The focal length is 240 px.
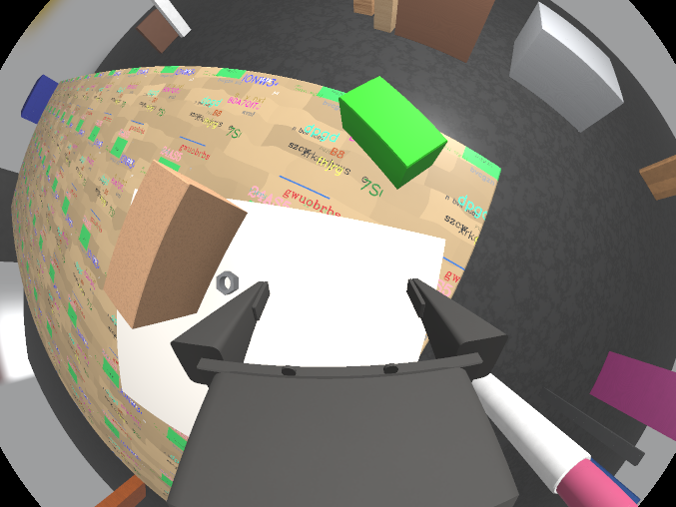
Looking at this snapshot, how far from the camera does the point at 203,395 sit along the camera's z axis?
0.686 ft

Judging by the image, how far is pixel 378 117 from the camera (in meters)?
0.160

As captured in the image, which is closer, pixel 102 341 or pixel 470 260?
pixel 102 341

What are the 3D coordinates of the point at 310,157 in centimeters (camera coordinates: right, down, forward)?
(-2.6, -9.0, 21.4)

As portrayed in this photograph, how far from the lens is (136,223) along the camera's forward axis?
5.14 inches

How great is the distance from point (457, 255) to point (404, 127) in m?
0.117

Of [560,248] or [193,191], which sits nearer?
[193,191]

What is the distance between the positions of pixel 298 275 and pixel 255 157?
12.6cm

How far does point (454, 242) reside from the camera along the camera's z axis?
19.7 cm

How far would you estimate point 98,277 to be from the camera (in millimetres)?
237

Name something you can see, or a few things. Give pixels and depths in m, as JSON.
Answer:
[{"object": "box", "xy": [169, 248], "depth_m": 0.137}, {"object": "block", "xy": [390, 131], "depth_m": 0.158}, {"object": "nut", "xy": [223, 285], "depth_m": 0.209}]

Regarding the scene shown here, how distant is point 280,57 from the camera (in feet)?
3.546

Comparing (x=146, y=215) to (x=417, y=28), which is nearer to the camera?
(x=146, y=215)

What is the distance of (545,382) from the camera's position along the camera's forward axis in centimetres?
82.9

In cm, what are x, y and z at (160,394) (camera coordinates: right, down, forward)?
(-23.1, 18.1, 21.5)

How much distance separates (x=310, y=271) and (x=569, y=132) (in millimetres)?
1832

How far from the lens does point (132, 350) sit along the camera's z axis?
222 millimetres

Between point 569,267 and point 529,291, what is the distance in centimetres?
33.7
